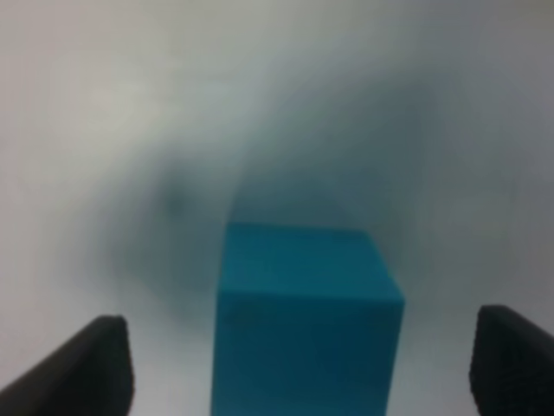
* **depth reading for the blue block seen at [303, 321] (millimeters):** 113
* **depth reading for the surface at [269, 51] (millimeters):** 136
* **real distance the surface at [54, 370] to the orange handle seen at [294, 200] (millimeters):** Not found.
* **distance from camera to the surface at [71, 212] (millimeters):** 145
